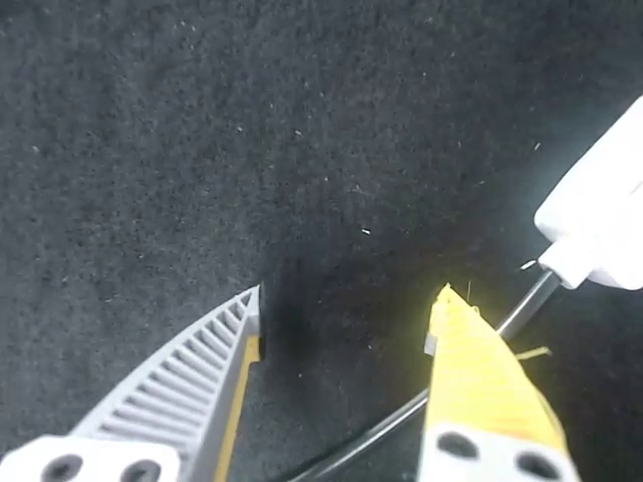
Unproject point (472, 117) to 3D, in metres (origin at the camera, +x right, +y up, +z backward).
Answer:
(0.044, 0.031, -0.124)

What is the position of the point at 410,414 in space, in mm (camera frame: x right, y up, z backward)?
(28, -50, -127)

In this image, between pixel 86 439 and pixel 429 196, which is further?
pixel 429 196

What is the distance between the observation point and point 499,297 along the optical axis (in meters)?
0.13

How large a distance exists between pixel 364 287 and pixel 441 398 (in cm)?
4.6

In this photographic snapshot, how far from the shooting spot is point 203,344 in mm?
99

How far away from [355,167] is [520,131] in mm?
46

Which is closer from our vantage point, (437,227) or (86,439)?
(86,439)

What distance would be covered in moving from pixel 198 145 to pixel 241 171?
14mm

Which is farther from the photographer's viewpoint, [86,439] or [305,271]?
[305,271]

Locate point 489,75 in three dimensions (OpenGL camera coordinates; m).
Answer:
(0.049, 0.043, -0.124)

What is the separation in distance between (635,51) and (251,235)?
0.12 m

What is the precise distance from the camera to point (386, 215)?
0.412ft

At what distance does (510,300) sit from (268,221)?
7.0cm

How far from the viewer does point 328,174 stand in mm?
125

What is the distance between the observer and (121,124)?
126 mm

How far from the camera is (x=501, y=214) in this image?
125 millimetres

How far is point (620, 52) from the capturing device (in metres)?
0.12

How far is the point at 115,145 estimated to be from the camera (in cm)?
12.6

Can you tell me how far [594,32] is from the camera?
0.12 m
